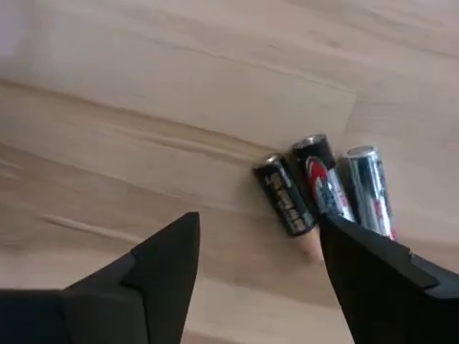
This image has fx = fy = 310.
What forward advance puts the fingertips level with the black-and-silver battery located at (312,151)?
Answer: Roughly 2 cm.
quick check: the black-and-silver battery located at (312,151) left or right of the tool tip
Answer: Right.
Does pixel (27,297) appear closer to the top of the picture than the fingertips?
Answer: No.
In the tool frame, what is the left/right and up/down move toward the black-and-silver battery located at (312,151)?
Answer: Right by 2 cm; up by 2 cm.
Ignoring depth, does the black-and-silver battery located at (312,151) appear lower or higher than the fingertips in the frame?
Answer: Higher.
